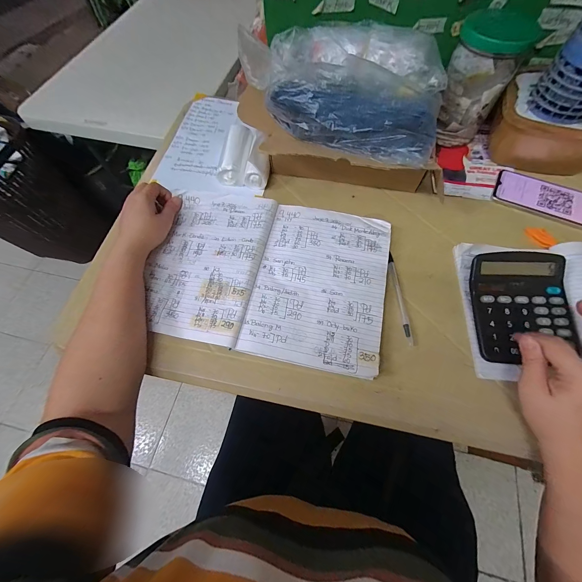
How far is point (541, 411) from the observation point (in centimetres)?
26.9

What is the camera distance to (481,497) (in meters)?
0.831

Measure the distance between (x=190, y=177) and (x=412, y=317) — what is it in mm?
445

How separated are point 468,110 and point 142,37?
1.485m

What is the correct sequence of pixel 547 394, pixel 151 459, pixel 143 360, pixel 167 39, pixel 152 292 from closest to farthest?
pixel 547 394, pixel 143 360, pixel 152 292, pixel 151 459, pixel 167 39

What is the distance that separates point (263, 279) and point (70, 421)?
264mm

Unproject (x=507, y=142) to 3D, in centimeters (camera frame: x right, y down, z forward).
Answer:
(36.4, -24.9, 44.2)

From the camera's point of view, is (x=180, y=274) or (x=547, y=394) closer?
(x=547, y=394)

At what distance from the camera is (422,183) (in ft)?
1.490

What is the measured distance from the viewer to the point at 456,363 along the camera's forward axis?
34.6 centimetres

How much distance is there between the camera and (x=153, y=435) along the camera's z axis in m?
0.907

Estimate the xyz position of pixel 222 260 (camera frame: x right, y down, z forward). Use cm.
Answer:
(-10.4, -4.6, 39.8)

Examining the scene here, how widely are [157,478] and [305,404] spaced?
0.839 m

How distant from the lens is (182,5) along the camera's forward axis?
1251 mm

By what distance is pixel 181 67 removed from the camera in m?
1.386

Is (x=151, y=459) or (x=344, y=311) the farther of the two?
(x=151, y=459)

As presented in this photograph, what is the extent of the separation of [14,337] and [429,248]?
142.6 cm

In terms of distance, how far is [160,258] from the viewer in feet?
1.362

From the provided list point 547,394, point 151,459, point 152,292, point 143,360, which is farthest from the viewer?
point 151,459

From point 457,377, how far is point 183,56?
1.852 m

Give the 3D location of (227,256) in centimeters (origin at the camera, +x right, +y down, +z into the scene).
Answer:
(-9.6, -5.3, 39.8)

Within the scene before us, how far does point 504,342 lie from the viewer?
33.3cm

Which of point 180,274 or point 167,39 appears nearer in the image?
point 180,274
